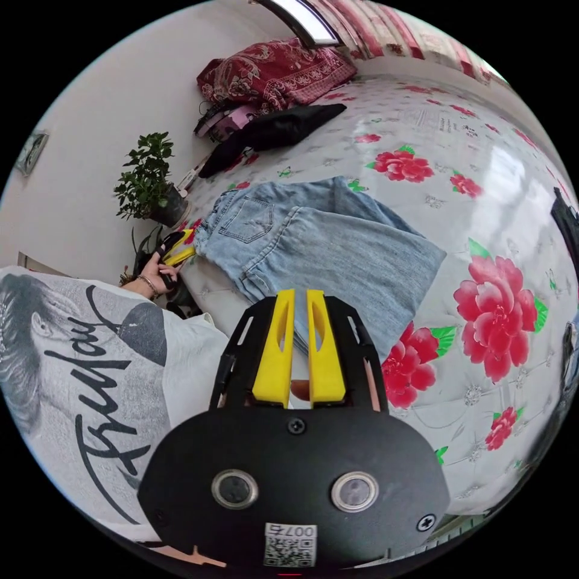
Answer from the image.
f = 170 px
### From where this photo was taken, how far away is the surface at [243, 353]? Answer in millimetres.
76 mm

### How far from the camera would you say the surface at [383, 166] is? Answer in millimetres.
323 mm

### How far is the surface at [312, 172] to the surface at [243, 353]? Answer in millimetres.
530 mm

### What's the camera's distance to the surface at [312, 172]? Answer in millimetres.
423 mm

